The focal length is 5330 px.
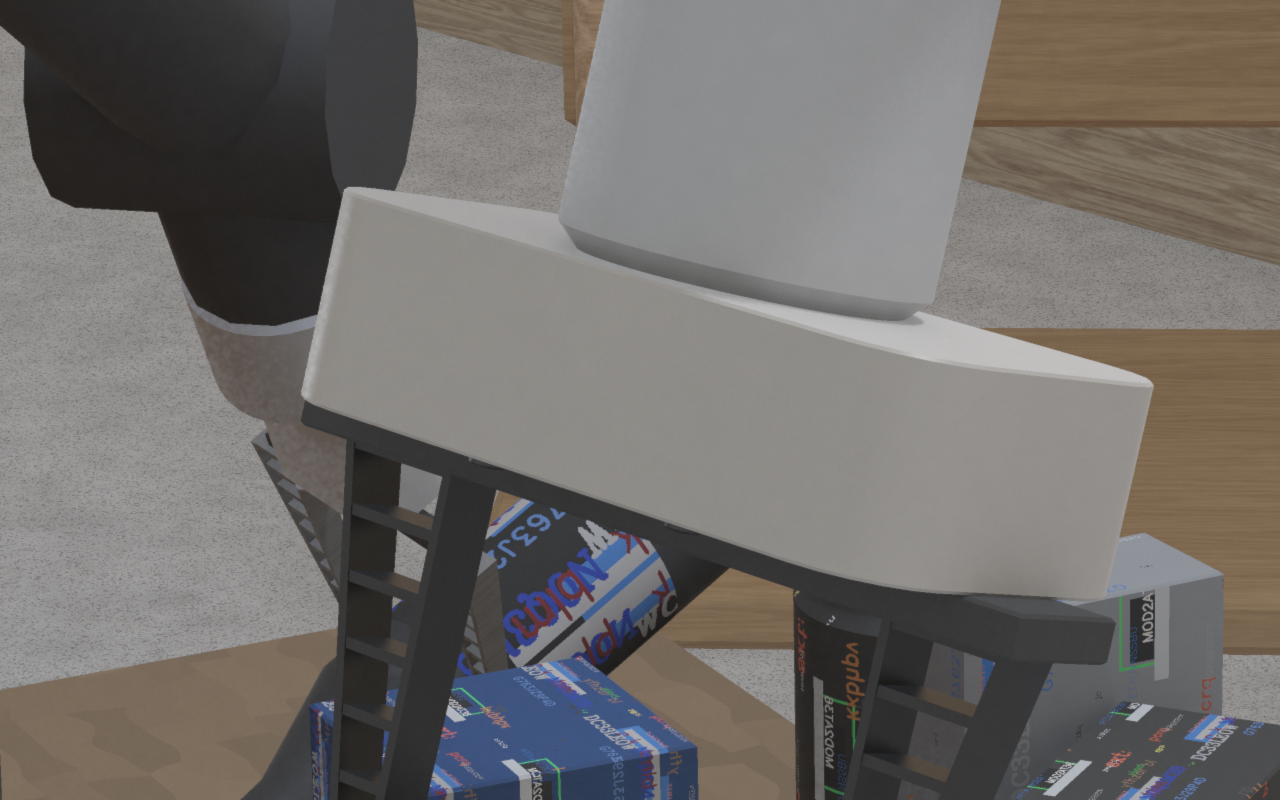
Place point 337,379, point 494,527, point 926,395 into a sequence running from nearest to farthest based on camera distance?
point 926,395
point 337,379
point 494,527

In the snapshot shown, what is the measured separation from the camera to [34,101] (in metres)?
1.45

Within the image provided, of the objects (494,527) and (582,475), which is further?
(494,527)

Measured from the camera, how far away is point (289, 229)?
1.48 meters

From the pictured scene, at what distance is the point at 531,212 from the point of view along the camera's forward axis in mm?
724

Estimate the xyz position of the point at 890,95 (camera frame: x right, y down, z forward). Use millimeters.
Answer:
(31, -38, 659)

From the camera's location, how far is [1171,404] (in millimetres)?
2677

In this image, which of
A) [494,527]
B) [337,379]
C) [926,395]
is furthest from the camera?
[494,527]

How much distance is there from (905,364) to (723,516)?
0.101ft

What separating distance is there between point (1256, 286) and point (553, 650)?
2889 mm

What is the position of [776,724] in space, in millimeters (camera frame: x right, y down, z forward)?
(48, 114, 1876)

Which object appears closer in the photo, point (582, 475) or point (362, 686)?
point (582, 475)

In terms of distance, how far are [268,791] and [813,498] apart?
100.3 centimetres

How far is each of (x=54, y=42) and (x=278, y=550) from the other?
256.2 cm

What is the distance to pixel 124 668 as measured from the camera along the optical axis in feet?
6.38

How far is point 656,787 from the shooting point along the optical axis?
1.30 m

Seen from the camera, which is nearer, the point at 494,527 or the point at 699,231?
the point at 699,231

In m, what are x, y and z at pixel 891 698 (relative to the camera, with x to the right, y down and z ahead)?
(0.031, 0.037, 0.658)

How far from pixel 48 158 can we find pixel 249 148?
0.06m

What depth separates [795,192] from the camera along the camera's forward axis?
658 millimetres

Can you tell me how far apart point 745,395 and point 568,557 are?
1.01 meters

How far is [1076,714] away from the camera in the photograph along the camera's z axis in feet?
4.84

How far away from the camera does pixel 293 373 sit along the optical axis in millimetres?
1512
